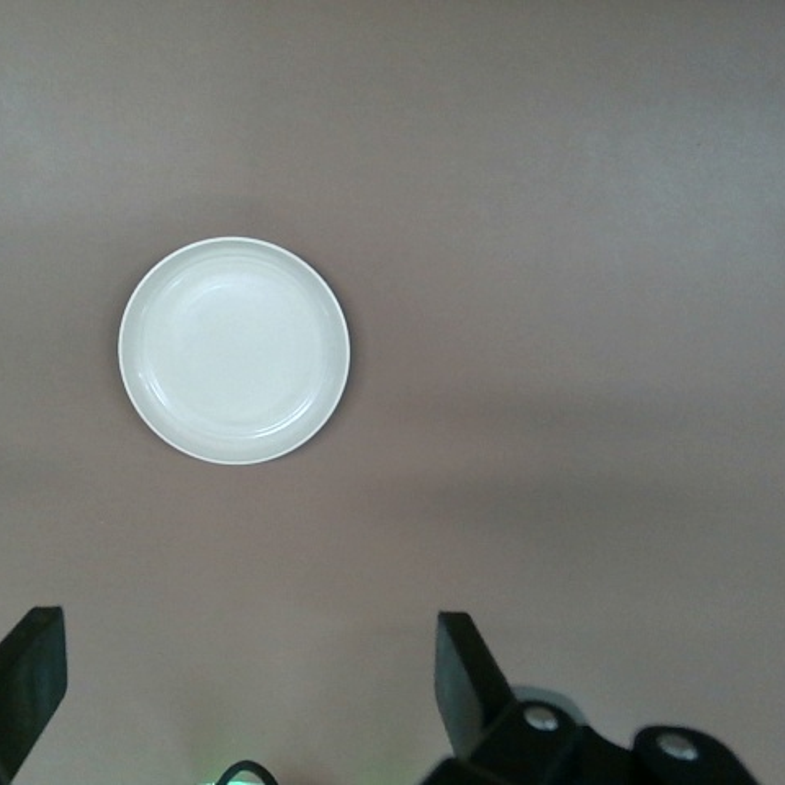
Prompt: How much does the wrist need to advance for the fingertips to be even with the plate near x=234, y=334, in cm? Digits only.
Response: 40.8

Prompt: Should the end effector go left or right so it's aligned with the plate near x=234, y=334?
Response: left

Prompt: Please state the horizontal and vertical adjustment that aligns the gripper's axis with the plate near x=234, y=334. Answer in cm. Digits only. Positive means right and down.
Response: (-4.2, -6.7)

